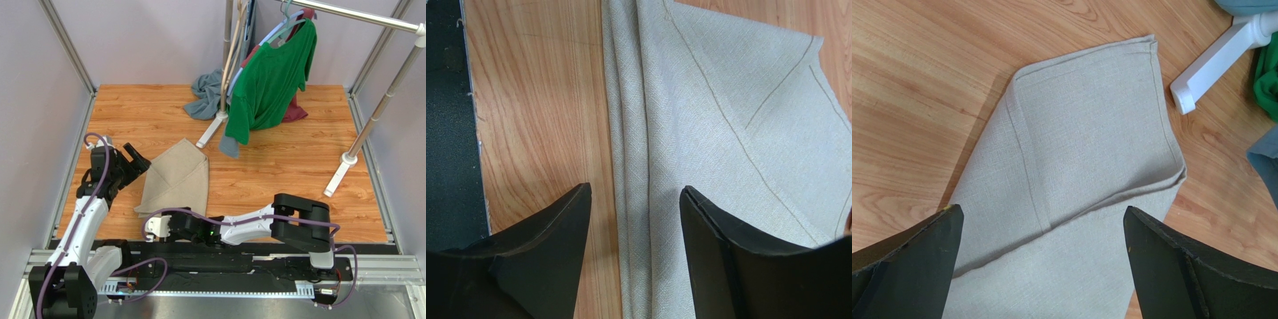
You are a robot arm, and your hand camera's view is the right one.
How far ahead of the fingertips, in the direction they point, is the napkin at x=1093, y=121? 14.7 cm.
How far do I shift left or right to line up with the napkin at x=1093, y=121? Right: 4.6 cm.
